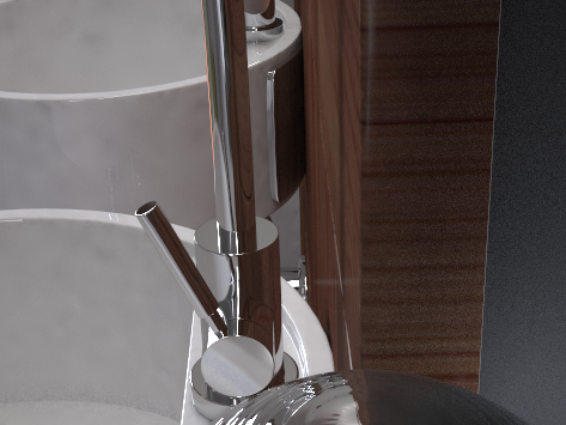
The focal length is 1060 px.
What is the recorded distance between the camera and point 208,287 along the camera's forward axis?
0.48 m

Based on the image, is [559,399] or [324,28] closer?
[559,399]

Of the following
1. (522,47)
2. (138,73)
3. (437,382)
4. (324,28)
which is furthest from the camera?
(138,73)

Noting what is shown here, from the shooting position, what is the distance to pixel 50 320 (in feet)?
2.51

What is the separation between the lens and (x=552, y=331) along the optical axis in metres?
0.36

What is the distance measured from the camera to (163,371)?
0.76 m

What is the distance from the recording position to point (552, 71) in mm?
317

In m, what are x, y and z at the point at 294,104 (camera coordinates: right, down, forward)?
(0.01, -0.11, 1.07)

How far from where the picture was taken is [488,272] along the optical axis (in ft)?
1.14

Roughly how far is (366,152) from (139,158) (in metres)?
0.66

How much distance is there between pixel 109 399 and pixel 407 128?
52 centimetres

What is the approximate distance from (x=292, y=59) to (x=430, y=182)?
2.42 ft

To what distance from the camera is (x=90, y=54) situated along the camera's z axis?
1322 mm

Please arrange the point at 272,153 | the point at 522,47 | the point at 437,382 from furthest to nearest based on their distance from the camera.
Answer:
1. the point at 272,153
2. the point at 522,47
3. the point at 437,382

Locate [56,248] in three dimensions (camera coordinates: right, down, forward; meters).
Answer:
(-0.16, 0.03, 0.74)

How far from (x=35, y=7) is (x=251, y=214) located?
2.79 feet

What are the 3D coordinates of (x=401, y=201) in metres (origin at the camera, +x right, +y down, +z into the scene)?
(0.04, 0.00, 0.33)

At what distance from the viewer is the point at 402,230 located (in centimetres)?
34

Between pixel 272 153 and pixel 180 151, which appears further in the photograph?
pixel 272 153

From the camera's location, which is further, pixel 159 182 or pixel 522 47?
pixel 159 182

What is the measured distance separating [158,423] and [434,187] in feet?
1.60

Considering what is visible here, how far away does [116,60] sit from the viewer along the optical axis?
52.5 inches

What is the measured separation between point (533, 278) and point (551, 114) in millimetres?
57
